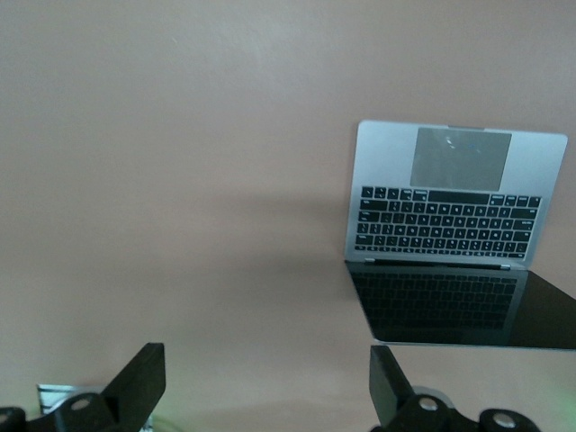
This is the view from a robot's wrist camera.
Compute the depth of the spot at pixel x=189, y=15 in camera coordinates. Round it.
17 in
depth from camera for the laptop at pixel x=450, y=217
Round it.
21 in
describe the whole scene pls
An open silver laptop with black keys sits on the right side of a plain, pale beige-pink surface, appearing upside down with its dark screen toward the camera. Two black gripper fingers come in from the bottom edge, and a small, partly hidden silvery object shows by the left one. The rest of the surface is mostly empty with some soft shadows.
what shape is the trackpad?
Rectangular, with a slight slant from the camera angle
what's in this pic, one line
A wrist-camera view of an open silver laptop on a plain light surface, with black gripper fingers at the bottom.
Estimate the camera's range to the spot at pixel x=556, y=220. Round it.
21 in
